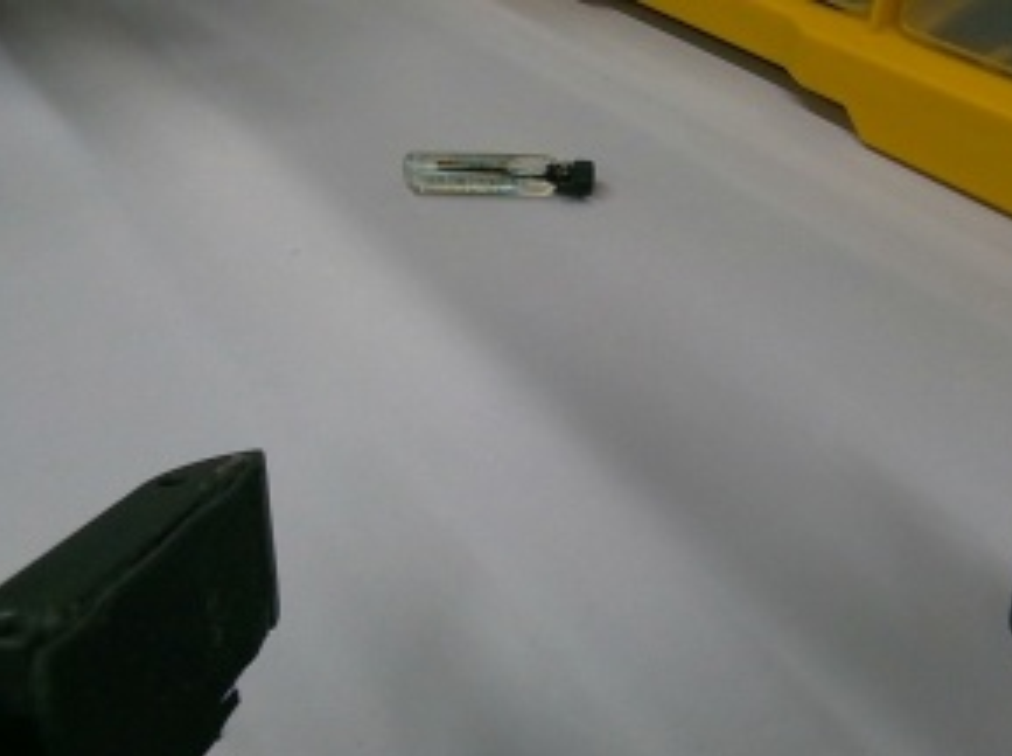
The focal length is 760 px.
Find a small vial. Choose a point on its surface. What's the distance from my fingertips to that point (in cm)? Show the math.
Where the fingertips would meet: at (626, 464), depth ≈ 11.2 cm
Small vial: at (446, 173), depth ≈ 20.8 cm
Forward = object depth − fingertip depth = 20.8 − 11.2 = 9.6 cm
Right of the fingertips ≈ -4.2 cm
Down from the fingertips ≈ -7.4 cm
Distance = √(forward² + right² + down²) = √(9.6² + (-4.2)² + (-7.4)²) = 12.8 cm
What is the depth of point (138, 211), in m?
0.219
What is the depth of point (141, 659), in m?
0.063
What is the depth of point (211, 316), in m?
0.190
